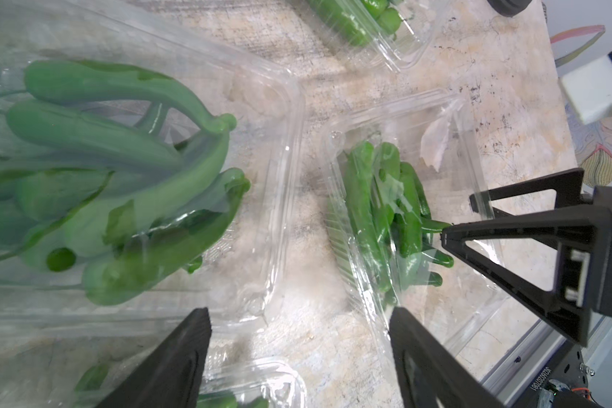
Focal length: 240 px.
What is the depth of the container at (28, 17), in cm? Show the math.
True span: about 19.6 cm
Edges: (130, 6), (130, 334)
Span in the image = 334 - 6 = 328 px
Distance from the camera = focal length * true span / span in the image = 240 * 19.6 / 328 = 14.3 cm
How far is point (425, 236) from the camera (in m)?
0.20
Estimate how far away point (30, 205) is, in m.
0.10
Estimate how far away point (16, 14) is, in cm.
13.7
